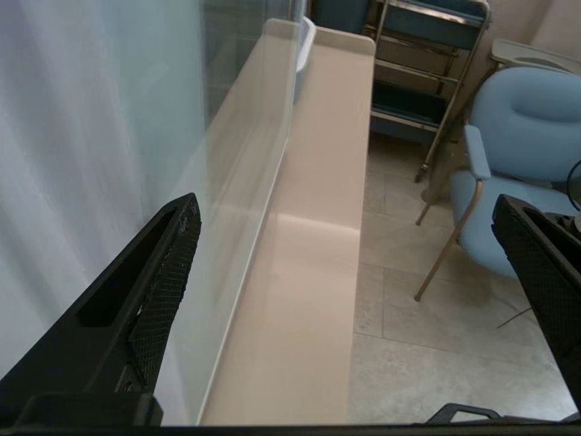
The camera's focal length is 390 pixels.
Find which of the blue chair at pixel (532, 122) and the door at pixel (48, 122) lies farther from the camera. The blue chair lies farther out.
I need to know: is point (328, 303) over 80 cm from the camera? No.
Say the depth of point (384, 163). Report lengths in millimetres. I'd say 2131 mm.
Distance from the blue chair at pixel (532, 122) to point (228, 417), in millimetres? Close to 1526 mm.
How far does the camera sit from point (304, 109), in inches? 25.4 in, roughly.
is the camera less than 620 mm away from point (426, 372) No.
